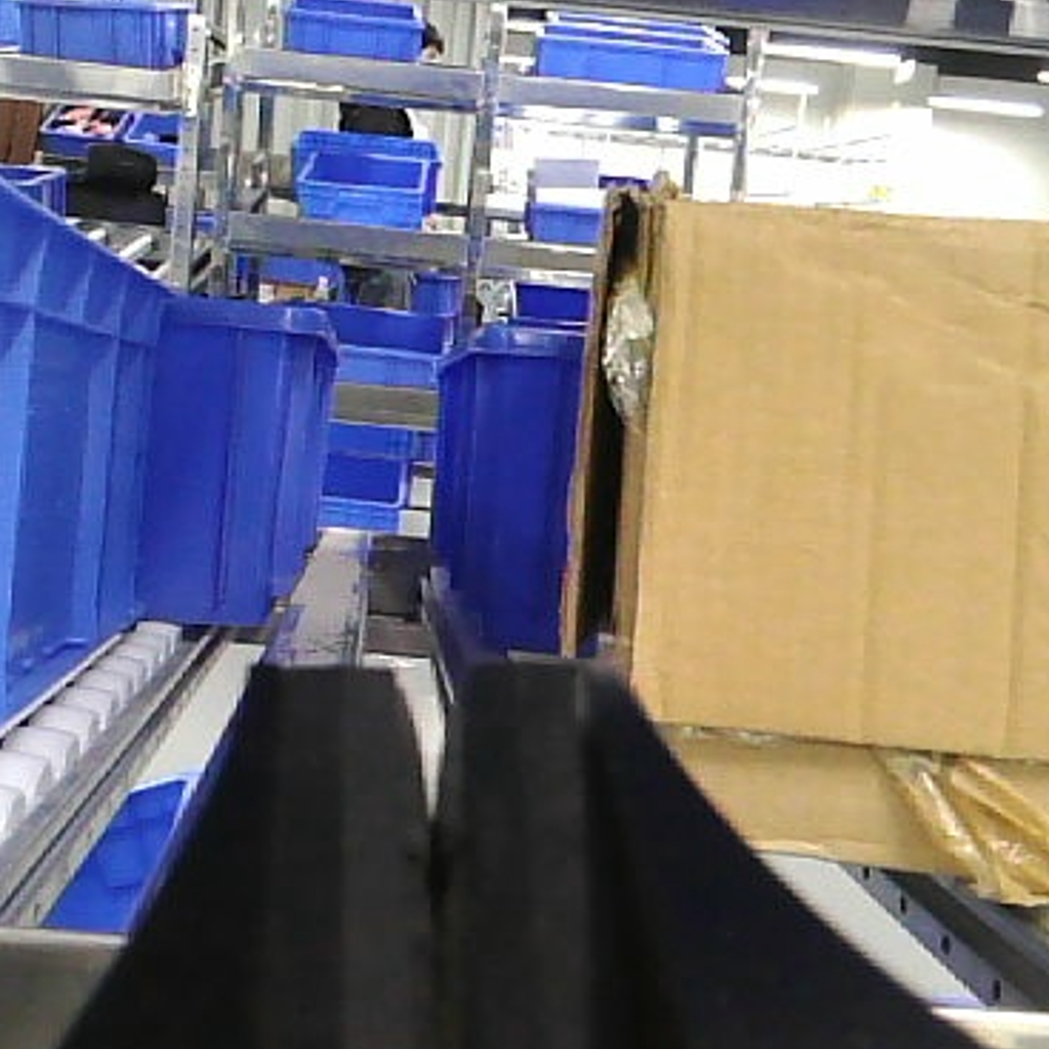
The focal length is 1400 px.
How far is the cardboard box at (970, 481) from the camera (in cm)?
40.2
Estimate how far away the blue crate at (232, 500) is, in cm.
73.7
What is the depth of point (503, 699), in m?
0.10
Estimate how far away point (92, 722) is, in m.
0.52
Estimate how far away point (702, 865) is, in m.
0.08
